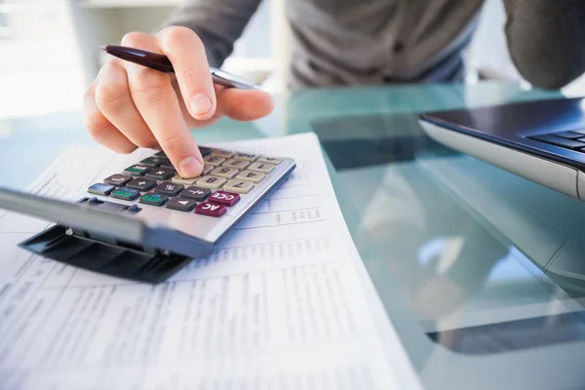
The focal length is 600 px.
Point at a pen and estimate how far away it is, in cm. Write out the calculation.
Pixel: (167, 66)
Endpoints: (104, 47), (258, 88)
Size in the image = √((258 - 104)² + (88 - 47)²) = 159 px
Physical size ≈ 11.5 cm
Distance from the camera = focal length × physical size / size in the image = 600 × 11.5 / 159 = 43.4 cm
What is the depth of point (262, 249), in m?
0.352
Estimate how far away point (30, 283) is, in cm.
33.1
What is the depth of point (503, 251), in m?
0.379
